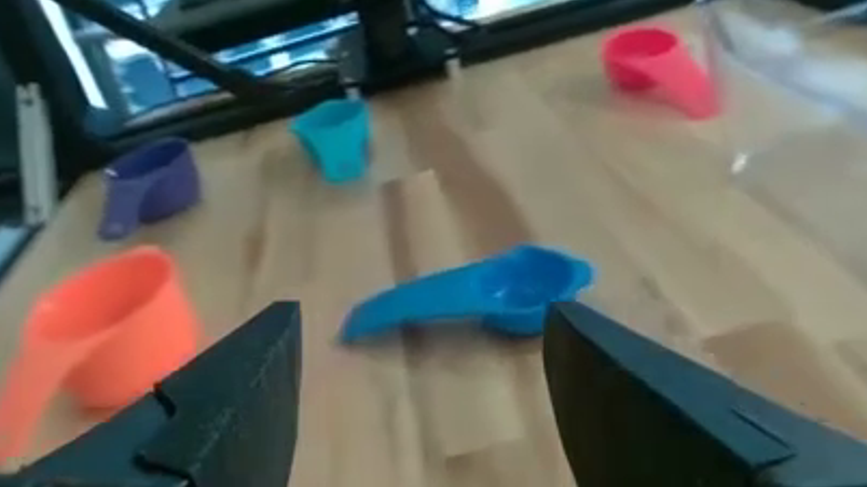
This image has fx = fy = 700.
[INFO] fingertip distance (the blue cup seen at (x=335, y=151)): 17.5 in.
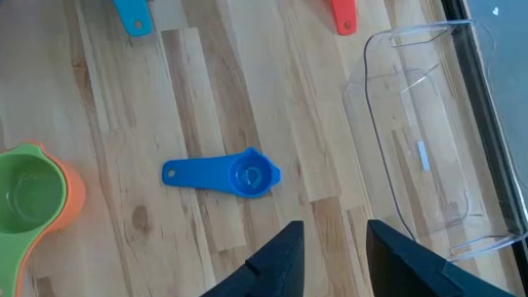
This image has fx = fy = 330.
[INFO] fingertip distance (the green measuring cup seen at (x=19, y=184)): 15.4 in.
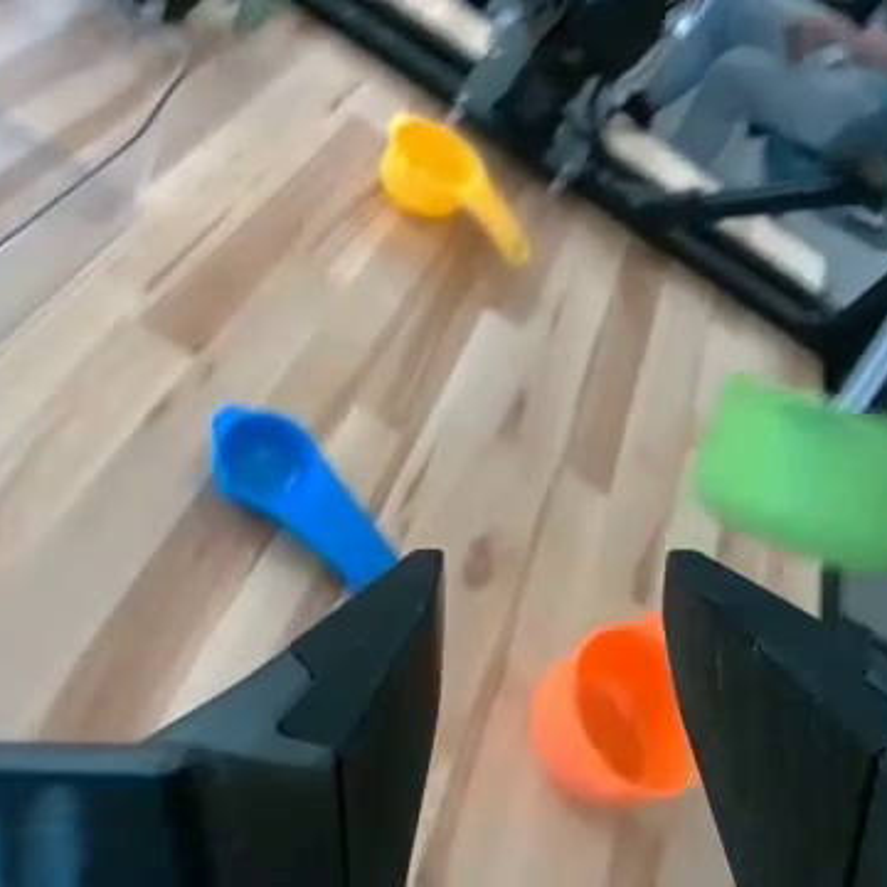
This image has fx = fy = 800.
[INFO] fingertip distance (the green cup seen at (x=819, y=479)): 6.8 in.
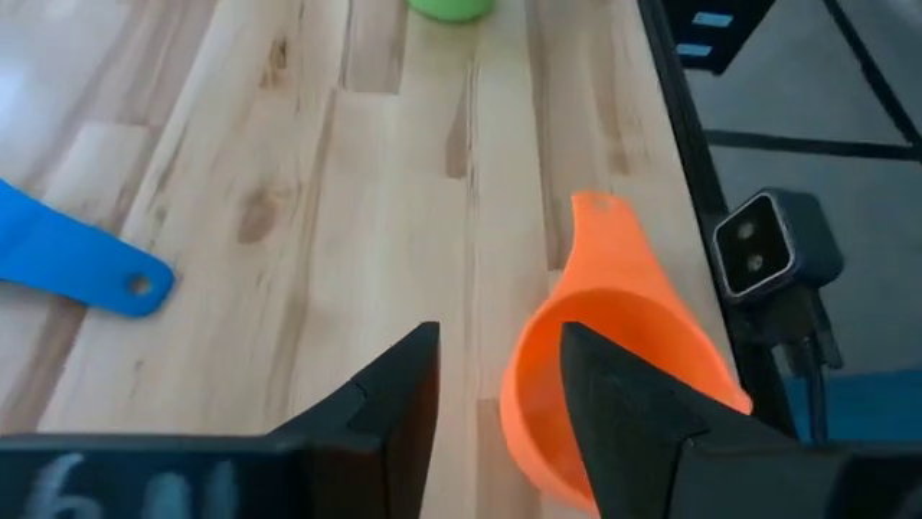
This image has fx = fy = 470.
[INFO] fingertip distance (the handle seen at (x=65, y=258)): 8.4 in.
